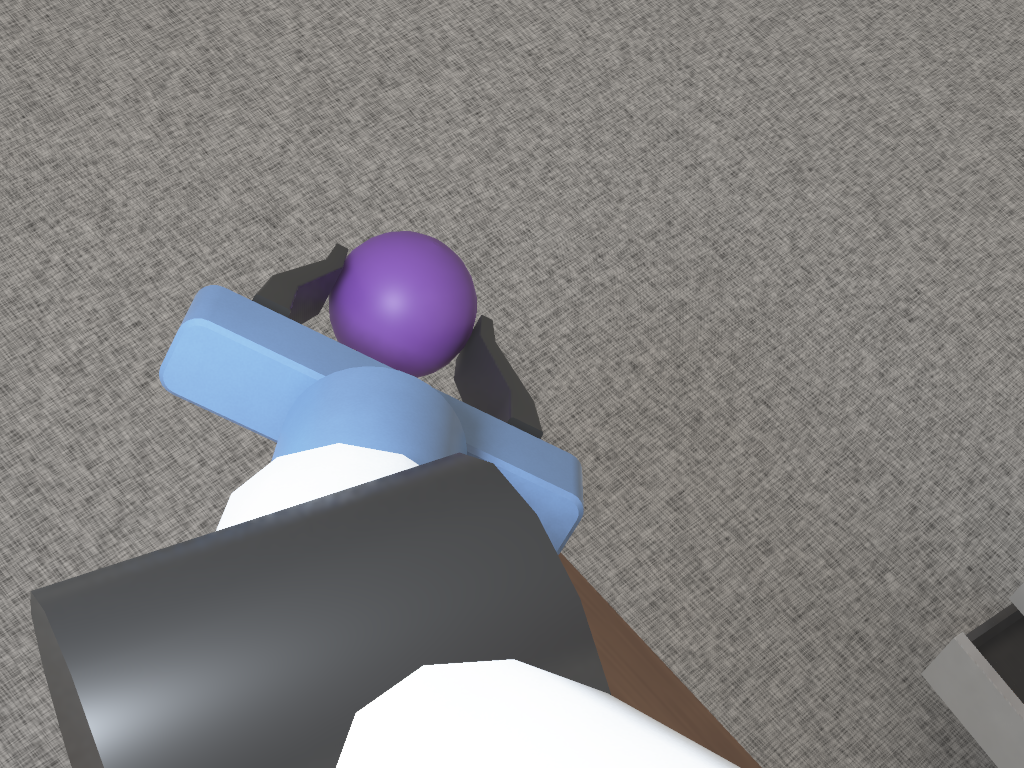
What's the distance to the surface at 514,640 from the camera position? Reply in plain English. Depth: 0.38 metres.
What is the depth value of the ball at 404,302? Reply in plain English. Depth: 0.62 metres.
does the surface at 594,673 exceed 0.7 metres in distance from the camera no
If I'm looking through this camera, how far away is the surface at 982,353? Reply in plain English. It's 2.00 metres away.
